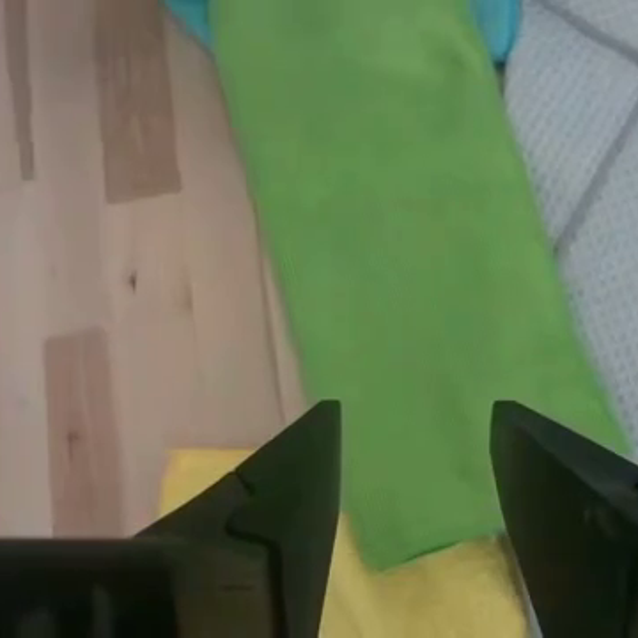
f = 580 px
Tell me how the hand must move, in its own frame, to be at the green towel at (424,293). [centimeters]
The TCP reaches the green towel at (424,293) after a tool-frame translation of 2.1 centimeters to the right, 3.5 centimeters down and 18.9 centimeters forward.
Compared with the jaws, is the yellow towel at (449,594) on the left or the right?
Right for the yellow towel at (449,594).
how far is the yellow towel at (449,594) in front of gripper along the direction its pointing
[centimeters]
Approximately 12.0 centimeters.
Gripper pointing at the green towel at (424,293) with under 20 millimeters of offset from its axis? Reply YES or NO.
NO
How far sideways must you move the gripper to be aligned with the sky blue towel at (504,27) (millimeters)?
Looks like 71 millimeters to the right.
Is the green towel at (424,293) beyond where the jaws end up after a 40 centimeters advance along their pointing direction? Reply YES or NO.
NO
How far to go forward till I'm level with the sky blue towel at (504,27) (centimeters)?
It's 27.6 centimeters.
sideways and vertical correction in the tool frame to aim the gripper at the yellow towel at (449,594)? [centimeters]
Move the gripper 3.2 centimeters to the right and 16.8 centimeters down.
